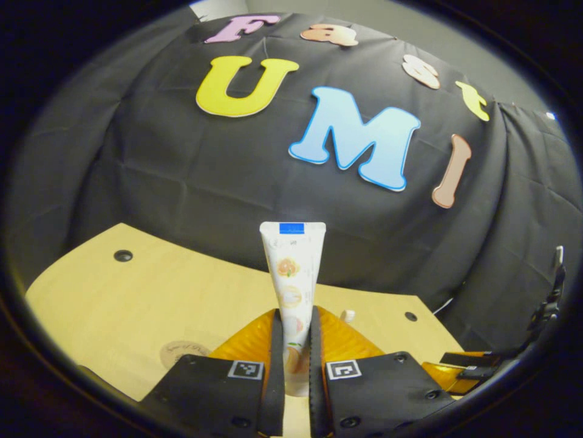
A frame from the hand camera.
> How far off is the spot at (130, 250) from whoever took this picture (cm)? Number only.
42.0
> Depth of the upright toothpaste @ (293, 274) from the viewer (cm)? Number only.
9.9
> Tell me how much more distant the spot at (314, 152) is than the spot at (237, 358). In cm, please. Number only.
53.8
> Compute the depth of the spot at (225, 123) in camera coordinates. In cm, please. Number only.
57.9
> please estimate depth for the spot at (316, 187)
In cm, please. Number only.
63.0
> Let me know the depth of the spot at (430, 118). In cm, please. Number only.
52.7
